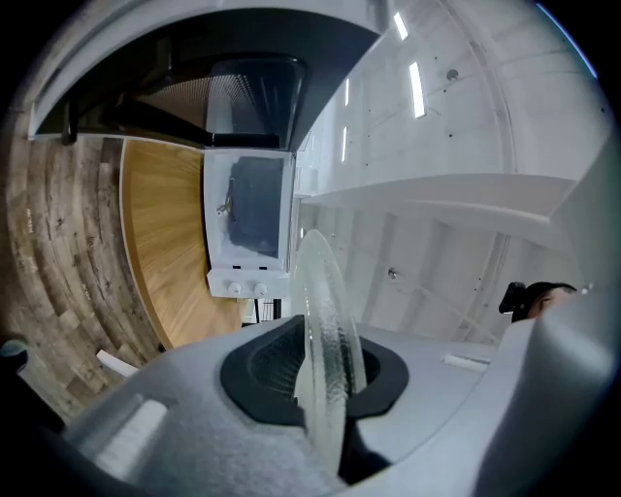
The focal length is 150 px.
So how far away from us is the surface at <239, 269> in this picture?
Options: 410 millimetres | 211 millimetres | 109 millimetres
410 millimetres
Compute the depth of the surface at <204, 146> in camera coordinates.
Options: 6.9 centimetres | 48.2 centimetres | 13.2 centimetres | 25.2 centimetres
25.2 centimetres
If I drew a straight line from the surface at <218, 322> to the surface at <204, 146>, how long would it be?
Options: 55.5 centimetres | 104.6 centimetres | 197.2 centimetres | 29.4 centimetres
55.5 centimetres
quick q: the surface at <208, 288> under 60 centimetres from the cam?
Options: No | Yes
Yes
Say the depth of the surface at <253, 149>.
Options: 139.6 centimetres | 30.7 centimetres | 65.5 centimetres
30.7 centimetres
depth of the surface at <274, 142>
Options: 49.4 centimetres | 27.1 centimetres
27.1 centimetres
